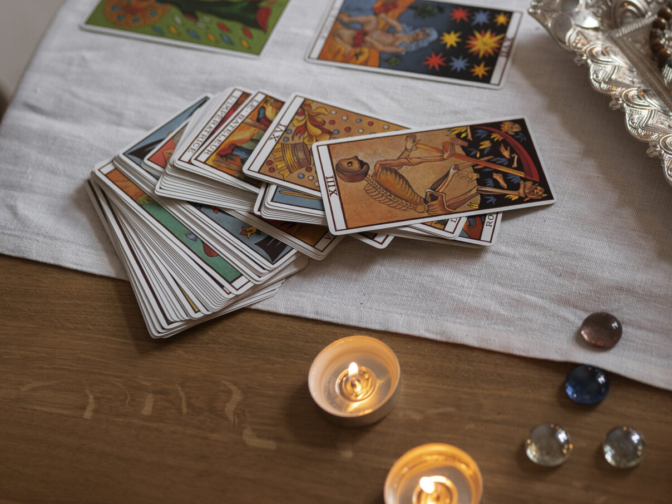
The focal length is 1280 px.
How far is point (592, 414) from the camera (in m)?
0.552
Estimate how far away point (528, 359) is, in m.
0.569
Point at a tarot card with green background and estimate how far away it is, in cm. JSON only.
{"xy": [191, 7], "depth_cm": 72.5}
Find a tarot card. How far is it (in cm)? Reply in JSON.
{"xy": [428, 174], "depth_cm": 62.1}
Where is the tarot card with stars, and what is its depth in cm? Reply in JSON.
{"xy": [419, 38], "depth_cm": 70.0}
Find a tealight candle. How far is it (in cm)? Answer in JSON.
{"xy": [434, 493], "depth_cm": 53.1}
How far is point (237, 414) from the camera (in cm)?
56.0
